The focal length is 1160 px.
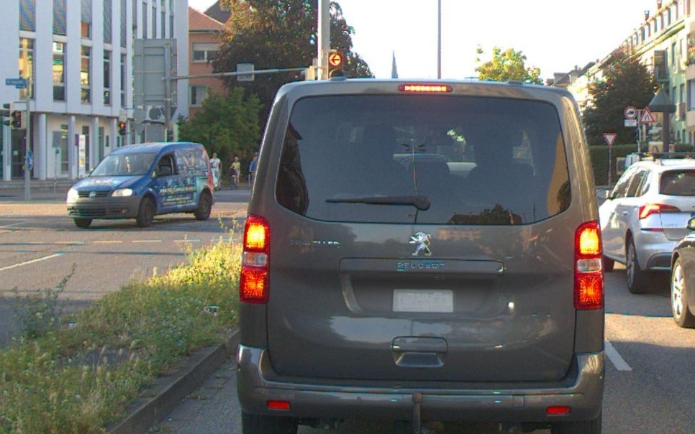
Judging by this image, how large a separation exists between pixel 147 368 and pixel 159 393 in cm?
69

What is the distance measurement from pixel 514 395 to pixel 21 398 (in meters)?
2.91

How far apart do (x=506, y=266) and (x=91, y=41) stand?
66.7 m

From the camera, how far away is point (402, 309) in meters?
5.53

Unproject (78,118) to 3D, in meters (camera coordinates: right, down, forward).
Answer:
(-15.91, -5.63, 70.95)

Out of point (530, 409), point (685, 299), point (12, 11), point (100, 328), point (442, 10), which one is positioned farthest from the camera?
point (12, 11)

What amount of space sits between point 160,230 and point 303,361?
20242 mm

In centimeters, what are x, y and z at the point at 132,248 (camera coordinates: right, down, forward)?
(-369, 51, 2060)

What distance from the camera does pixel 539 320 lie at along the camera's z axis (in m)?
5.47

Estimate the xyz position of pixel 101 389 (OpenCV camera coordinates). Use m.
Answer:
(-1.38, 0.93, 6.81)

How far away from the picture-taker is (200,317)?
984cm

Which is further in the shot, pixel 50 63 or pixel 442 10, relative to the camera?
pixel 50 63

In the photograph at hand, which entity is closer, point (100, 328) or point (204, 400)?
point (204, 400)

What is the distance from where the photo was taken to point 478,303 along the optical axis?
17.9 feet

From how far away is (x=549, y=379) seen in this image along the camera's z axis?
5427 millimetres

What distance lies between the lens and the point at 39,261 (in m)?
18.3

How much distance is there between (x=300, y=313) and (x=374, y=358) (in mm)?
415

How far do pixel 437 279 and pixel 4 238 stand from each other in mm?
20041

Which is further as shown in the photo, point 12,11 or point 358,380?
point 12,11

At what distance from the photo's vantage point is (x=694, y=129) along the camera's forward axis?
7006cm

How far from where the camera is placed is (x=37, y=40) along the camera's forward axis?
214 feet

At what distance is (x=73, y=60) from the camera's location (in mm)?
67843

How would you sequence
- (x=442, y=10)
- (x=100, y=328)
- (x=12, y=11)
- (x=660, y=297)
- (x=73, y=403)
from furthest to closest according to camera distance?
(x=12, y=11) > (x=442, y=10) > (x=660, y=297) > (x=100, y=328) > (x=73, y=403)
